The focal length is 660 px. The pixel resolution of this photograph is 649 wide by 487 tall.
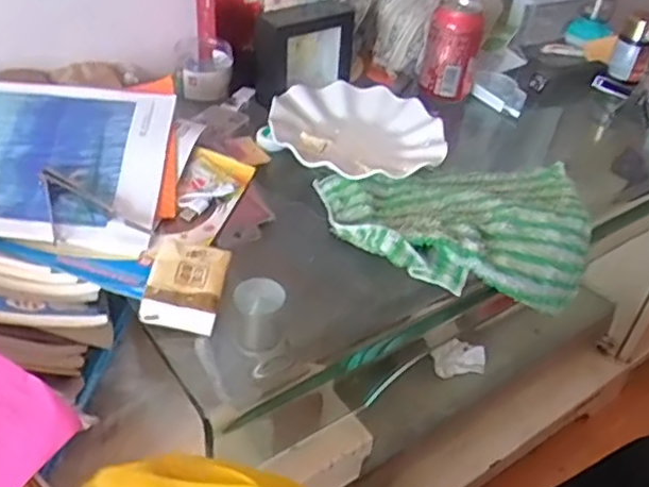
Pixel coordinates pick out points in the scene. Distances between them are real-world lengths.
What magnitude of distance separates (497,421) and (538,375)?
0.339ft

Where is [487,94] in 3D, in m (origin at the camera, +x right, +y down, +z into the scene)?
(0.201, -0.185, 0.807)

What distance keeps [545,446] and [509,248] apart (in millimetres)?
540

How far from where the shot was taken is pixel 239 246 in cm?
57.3

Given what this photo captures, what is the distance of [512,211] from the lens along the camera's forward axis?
0.604 meters

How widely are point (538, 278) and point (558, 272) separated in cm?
2.8

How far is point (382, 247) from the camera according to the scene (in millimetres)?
531

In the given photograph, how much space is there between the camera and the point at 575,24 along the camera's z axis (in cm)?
94.7

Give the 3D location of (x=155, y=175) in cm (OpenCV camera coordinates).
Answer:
(-15.1, -6.1, 58.9)

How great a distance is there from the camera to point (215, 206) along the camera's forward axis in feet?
1.933

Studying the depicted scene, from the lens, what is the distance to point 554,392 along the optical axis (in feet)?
3.281

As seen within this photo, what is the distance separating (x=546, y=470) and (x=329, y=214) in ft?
2.022

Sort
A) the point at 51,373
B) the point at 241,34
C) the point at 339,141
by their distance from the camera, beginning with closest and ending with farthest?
1. the point at 51,373
2. the point at 339,141
3. the point at 241,34

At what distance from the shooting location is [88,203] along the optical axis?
21.87 inches

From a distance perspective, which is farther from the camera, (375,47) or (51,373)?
(375,47)

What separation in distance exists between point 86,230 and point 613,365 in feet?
2.683

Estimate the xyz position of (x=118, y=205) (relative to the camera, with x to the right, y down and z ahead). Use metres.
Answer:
(-0.178, -0.033, 0.567)

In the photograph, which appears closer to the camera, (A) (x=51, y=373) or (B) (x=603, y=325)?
(A) (x=51, y=373)

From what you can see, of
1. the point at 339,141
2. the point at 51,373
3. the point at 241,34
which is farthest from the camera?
the point at 241,34

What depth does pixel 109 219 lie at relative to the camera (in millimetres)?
551

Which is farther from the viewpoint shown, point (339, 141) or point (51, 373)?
point (339, 141)

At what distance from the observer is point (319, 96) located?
2.436 feet

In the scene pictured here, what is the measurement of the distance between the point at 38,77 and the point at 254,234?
13.27 inches
